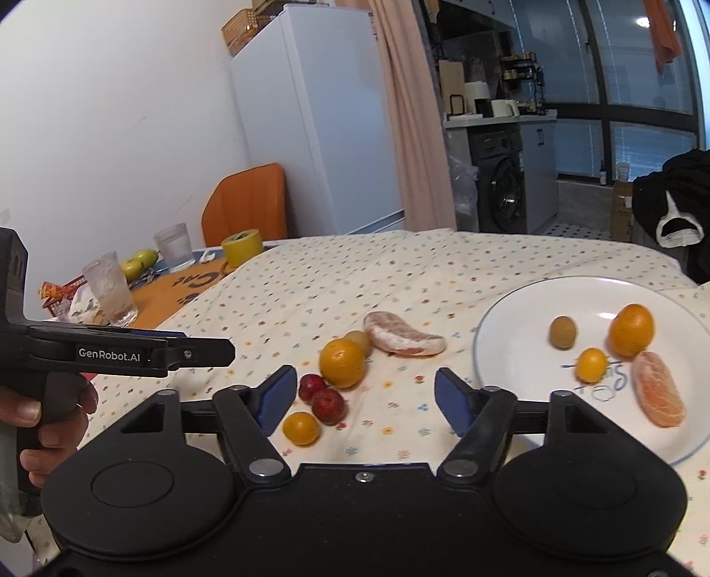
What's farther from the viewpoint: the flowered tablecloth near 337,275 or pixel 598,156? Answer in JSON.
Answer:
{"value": "pixel 598,156"}
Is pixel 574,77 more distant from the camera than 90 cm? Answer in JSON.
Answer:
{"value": true}
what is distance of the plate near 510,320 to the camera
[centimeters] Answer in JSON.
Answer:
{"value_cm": 25.3}
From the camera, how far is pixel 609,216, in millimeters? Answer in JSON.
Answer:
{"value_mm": 1972}
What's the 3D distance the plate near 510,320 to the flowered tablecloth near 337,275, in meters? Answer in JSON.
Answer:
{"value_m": 0.266}
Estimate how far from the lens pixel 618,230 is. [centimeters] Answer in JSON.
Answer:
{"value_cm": 177.5}
